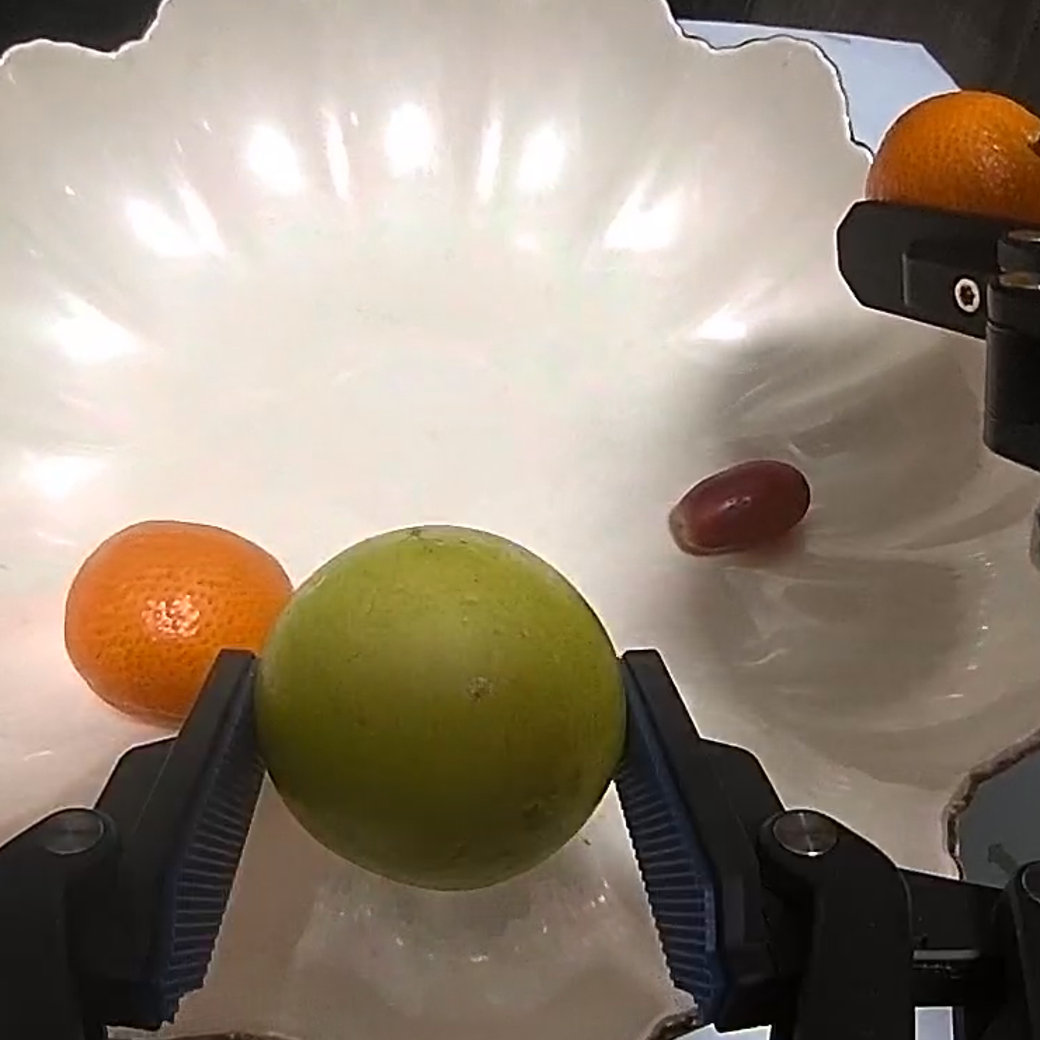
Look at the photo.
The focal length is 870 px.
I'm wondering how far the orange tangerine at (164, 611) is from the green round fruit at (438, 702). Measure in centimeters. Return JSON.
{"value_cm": 7.0}
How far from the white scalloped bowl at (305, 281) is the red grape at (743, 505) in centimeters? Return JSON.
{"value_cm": 13.1}
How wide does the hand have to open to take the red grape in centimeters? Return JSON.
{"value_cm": 2.0}
